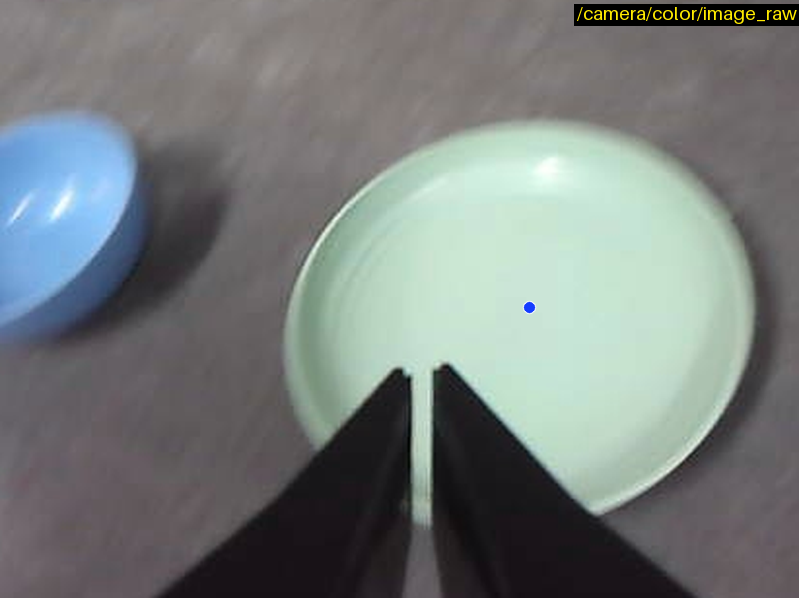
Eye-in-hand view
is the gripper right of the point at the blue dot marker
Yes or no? no
